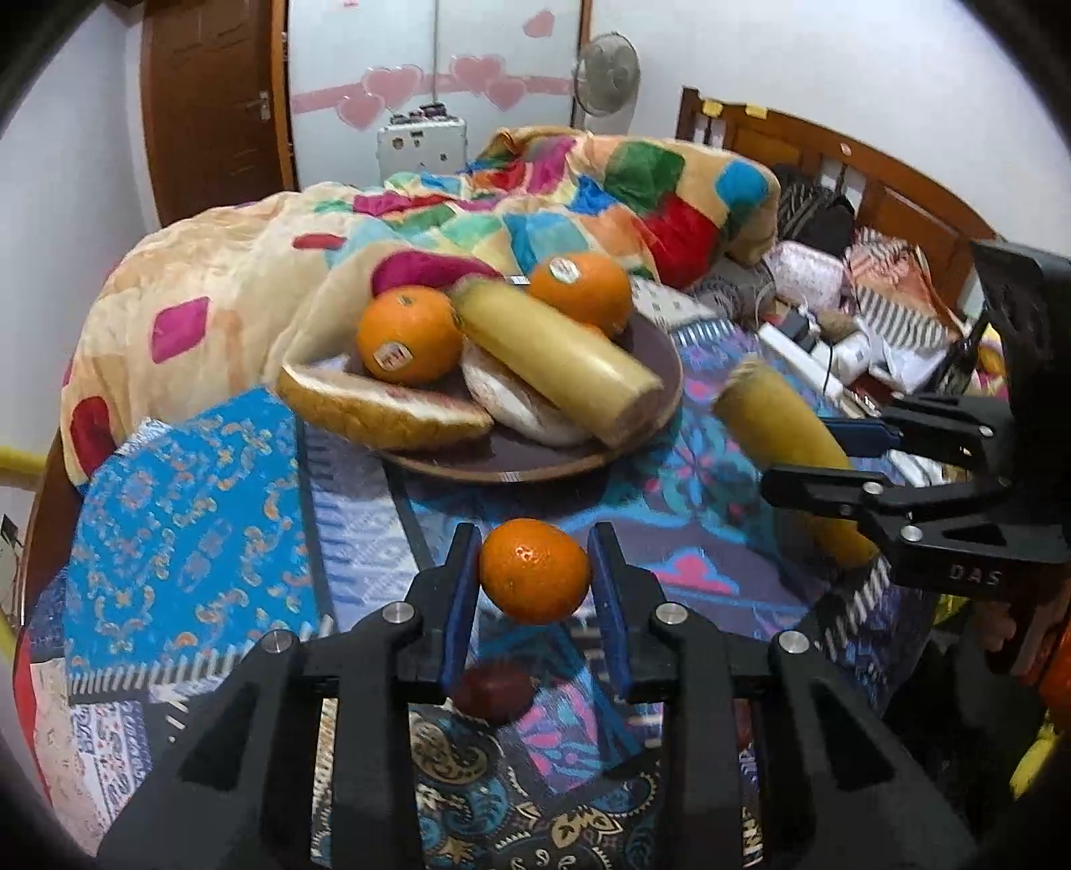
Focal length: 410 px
Q1. If the dark reddish fruit at (494, 694) had to go to where the small orange at (535, 571) is, what would the move be in the camera's left/right, up/down and forward/back directions?
[A] 1 centimetre right, 5 centimetres down, 1 centimetre back
[B] 1 centimetre right, 5 centimetres up, 1 centimetre back
A1. B

Q2. With fingers that open to 1 centimetre, is the small orange at (535, 571) narrow enough for the gripper to close around it?
[A] Yes
[B] No
A2. B

